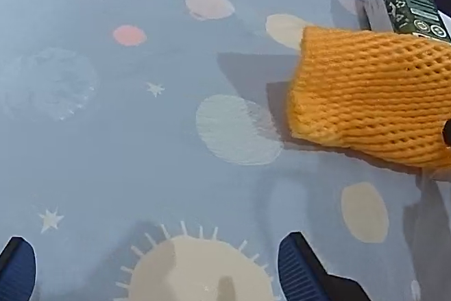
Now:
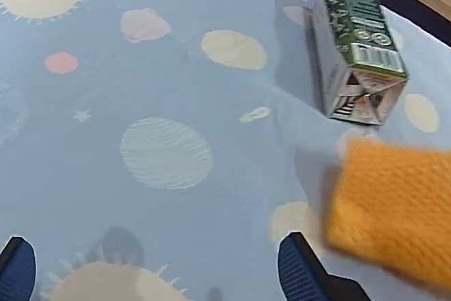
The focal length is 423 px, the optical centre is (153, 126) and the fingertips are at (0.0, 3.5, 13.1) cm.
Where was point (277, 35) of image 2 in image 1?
[335, 22]
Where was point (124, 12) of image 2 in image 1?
out of view
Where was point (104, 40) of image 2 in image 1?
[170, 15]
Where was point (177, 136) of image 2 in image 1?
[249, 113]
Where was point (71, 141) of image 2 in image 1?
[140, 113]
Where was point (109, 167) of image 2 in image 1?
[182, 141]
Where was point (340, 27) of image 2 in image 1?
[400, 17]
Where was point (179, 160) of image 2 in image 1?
[252, 137]
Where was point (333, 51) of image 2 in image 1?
[394, 40]
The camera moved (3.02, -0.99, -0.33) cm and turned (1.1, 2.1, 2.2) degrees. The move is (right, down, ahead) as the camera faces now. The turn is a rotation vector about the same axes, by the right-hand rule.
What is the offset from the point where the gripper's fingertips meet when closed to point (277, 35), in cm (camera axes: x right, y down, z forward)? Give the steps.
Match in image 1: (335, 22)
Lens distortion: too large to triangulate
Depth: about 30.4 cm
Right of the camera: about 9.4 cm
Down from the camera: about -6.9 cm
From the fingertips = (right, down, depth) - fingertips = (9.4, -6.9, 30.4) - (0.0, 3.5, 13.1) = (9.4, -10.4, 17.3) cm
Between the fingers? no
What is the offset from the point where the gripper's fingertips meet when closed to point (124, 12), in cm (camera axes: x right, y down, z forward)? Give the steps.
Match in image 1: out of view, so can't triangulate
Depth: about 29.1 cm
Right of the camera: about -2.1 cm
Down from the camera: about -8.1 cm
From the fingertips = (right, down, depth) - fingertips = (-2.1, -8.1, 29.1) - (0.0, 3.5, 13.1) = (-2.1, -11.6, 16.0) cm
Between the fingers? no
